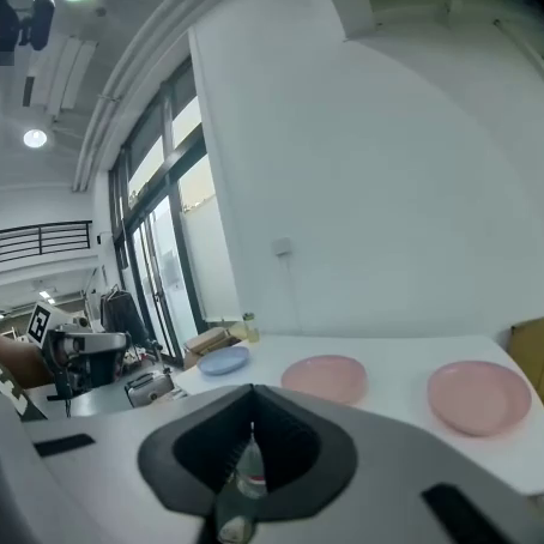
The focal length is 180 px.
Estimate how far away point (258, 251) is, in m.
1.05
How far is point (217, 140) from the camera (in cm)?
102.9
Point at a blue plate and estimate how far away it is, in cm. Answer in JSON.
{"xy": [231, 363], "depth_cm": 78.7}
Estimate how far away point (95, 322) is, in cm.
344.4
